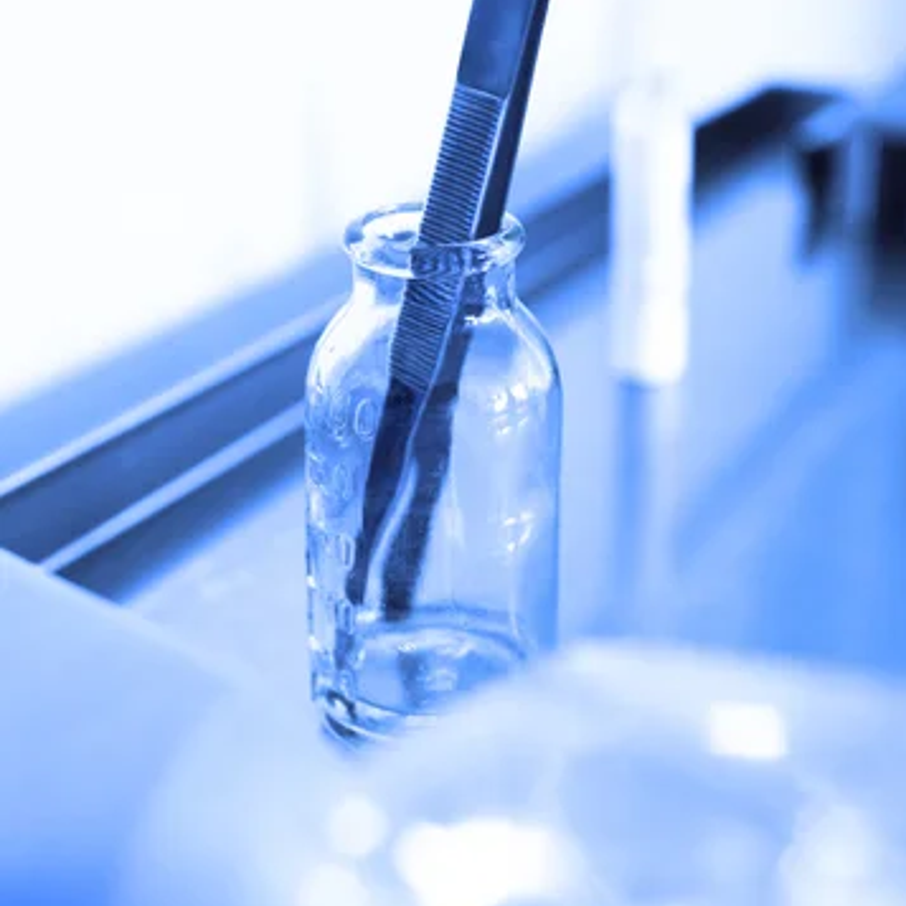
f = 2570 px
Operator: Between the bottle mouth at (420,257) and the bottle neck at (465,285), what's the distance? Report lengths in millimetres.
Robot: 11 mm.
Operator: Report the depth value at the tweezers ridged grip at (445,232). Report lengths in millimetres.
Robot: 501 mm.
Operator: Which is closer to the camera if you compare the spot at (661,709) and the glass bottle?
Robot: The spot at (661,709).
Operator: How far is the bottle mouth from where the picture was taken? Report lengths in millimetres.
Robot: 501 mm.
